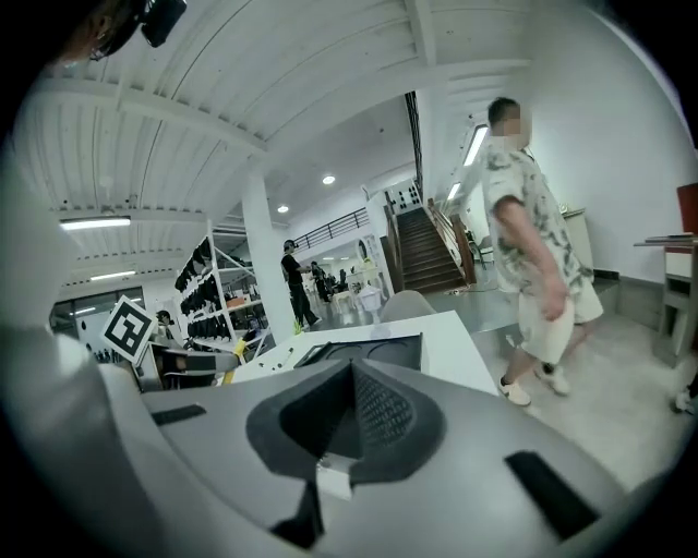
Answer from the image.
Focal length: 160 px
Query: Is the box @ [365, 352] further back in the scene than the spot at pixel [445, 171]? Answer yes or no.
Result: no
